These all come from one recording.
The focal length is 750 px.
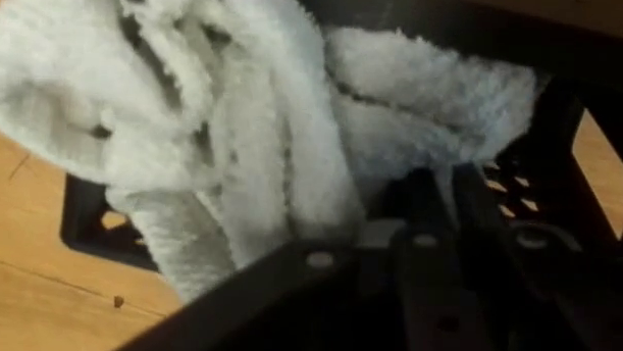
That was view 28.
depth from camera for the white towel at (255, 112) about 5.4 in
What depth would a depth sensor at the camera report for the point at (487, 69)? about 6.1 in
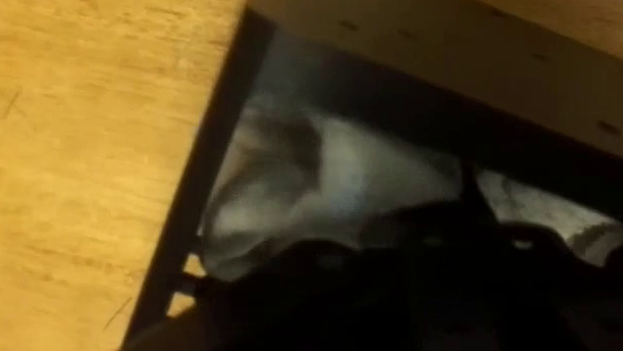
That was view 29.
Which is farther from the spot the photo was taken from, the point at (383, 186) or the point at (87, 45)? the point at (87, 45)
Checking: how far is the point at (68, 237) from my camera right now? about 11.2 in
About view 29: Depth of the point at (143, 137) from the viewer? about 10.6 in
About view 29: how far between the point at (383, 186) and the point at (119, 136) about 5.7 in
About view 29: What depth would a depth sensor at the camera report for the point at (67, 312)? about 11.8 in
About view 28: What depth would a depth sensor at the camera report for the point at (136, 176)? about 5.6 in
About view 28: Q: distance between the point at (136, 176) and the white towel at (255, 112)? about 1.0 in
